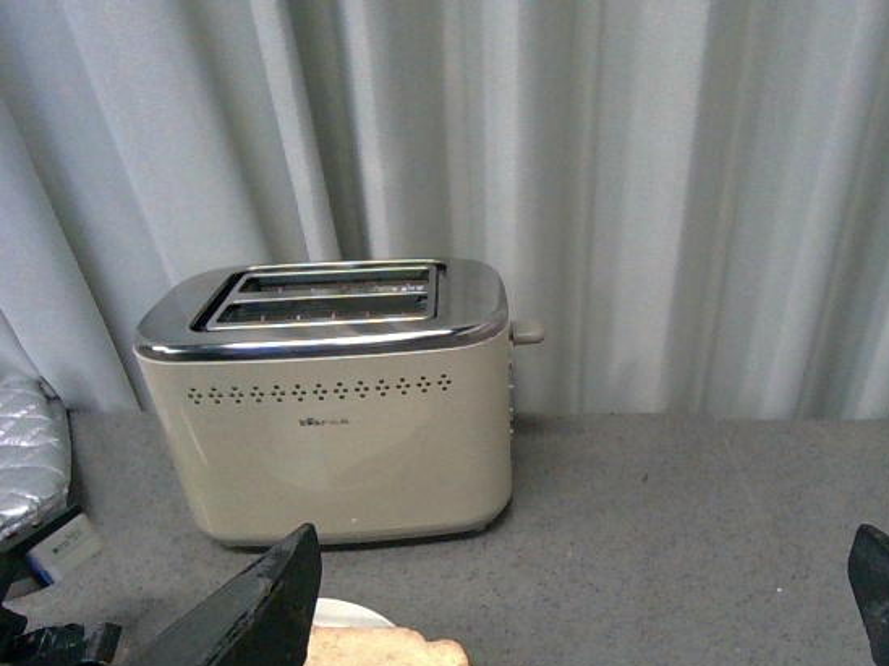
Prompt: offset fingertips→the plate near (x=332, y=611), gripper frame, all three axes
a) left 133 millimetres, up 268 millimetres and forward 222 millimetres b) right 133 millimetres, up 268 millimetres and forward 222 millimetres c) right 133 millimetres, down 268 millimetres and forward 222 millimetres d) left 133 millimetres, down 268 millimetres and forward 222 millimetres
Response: d

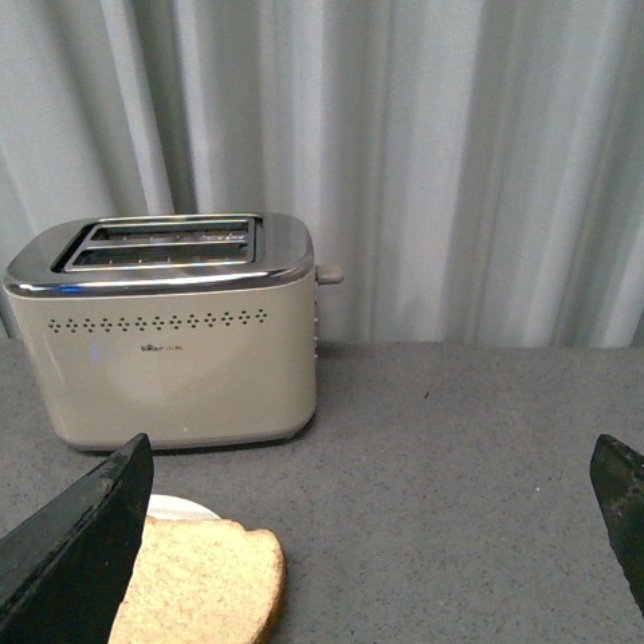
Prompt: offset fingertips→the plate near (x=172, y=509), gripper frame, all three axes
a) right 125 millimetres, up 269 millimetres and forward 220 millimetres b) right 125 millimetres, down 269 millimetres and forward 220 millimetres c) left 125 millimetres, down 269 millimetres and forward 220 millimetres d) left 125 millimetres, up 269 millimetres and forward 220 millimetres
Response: c

